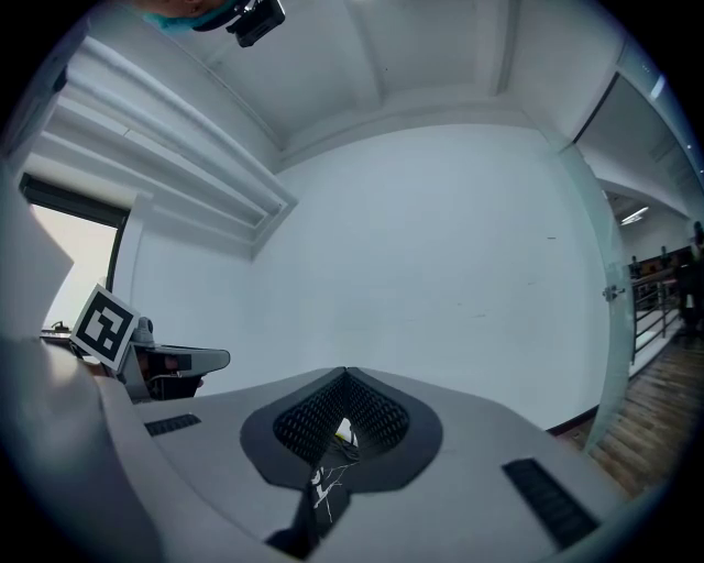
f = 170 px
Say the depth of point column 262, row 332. Point column 262, row 332 sits about 1174 mm away.
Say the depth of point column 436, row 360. Point column 436, row 360 sits about 770 mm away.
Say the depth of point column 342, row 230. Point column 342, row 230 sits about 1052 mm away.
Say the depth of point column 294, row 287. Point column 294, row 287 sits about 1121 mm away.
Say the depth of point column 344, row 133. Point column 344, row 133 sits about 1184 mm away.
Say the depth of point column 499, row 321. Point column 499, row 321 sits about 683 mm away.
